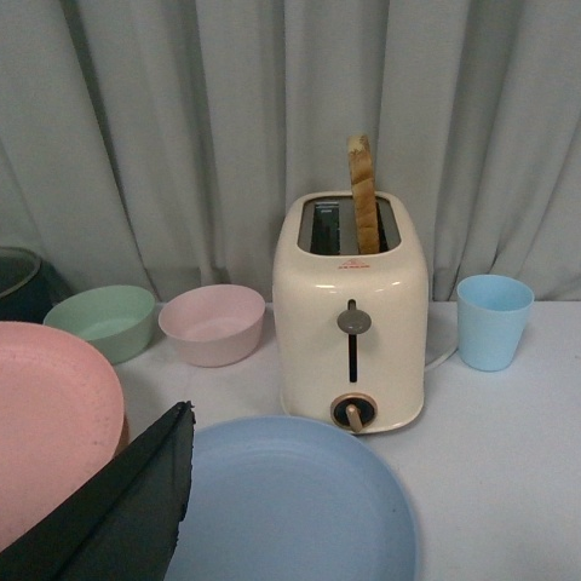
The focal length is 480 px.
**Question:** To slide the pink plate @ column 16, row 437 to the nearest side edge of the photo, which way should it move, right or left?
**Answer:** left

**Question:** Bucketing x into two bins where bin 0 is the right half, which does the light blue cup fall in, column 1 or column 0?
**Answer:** column 0

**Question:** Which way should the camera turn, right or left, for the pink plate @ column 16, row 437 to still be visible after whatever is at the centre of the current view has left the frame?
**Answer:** left

